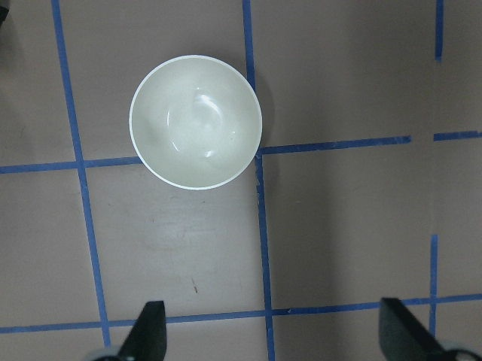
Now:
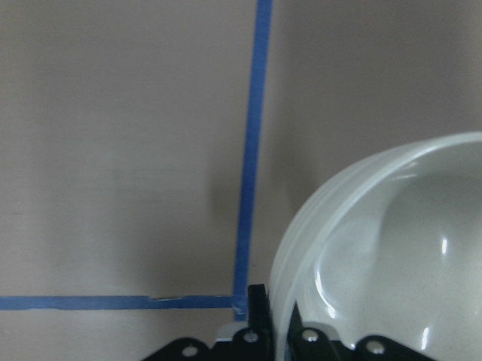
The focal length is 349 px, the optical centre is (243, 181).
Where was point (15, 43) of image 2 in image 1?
[256, 37]
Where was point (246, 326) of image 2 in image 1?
on the gripper
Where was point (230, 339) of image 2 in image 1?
on the gripper
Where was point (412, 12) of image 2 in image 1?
out of view
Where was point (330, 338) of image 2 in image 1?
on the gripper
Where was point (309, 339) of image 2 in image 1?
on the gripper
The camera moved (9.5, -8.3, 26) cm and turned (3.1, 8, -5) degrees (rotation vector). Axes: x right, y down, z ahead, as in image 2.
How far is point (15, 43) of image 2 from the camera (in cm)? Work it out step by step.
Same point in image 1: (256, 37)
Lens distortion: small
Without the rotation = (256, 37) rotated by (-3.1, -8, 5) degrees = (219, 58)
Shift in x = 219 − 15 = 204 px
Pixels from centre = 219 − 243 = -24 px
Depth = (focal length × move right − pixels from centre × move ahead) ÷ shift = (349 × 9.5 − (-24) × 26) ÷ 204 = (3315.5 − (-624)) ÷ 204 = 3939.5 ÷ 204 = 19.3 cm
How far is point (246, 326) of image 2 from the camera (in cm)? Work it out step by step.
Same point in image 1: it moves with the camera, so can't triangulate
Depth ≈ 12.4 cm
